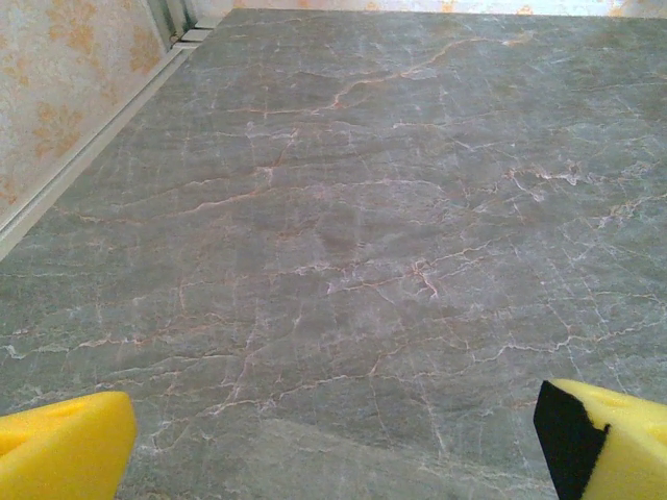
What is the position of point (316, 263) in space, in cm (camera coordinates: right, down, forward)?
(-0.6, 0.6, 20.5)

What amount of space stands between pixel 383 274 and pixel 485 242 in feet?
0.181

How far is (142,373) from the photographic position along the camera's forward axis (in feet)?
0.573

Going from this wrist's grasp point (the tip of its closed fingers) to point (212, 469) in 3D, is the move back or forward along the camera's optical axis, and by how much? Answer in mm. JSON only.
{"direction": "forward", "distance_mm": 55}

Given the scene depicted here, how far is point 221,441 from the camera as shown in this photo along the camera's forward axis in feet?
0.509

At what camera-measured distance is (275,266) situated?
205 millimetres

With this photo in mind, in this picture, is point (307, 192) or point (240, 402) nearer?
point (240, 402)

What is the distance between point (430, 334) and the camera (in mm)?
176

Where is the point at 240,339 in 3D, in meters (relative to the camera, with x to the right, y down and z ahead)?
(-0.039, 0.039, 0.181)

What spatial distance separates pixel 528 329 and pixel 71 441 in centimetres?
16.5

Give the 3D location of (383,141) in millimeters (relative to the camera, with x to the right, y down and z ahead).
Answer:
(35, -70, 262)

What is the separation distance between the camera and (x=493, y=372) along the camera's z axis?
163 mm

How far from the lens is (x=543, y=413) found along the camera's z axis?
0.088 m

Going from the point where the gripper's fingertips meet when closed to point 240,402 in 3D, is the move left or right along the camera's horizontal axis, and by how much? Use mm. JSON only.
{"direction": "left", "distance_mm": 37}

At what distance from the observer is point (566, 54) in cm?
31.2

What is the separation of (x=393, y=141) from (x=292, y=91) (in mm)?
98

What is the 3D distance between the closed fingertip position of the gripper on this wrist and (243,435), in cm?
7.9

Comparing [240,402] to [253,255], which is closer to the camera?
[240,402]

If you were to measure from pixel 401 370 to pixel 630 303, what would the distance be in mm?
106

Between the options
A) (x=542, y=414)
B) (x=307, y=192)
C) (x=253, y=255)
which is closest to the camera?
(x=542, y=414)

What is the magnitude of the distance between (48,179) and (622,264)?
0.363 m

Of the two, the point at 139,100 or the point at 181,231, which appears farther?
the point at 139,100

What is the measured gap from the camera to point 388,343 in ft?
0.573

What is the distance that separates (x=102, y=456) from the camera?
0.280 ft

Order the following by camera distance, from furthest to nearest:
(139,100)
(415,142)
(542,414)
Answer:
(139,100) → (415,142) → (542,414)

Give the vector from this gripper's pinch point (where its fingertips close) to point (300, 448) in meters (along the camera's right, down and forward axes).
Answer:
(-0.011, 0.039, 0.058)

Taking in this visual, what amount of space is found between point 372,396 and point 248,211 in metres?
0.123
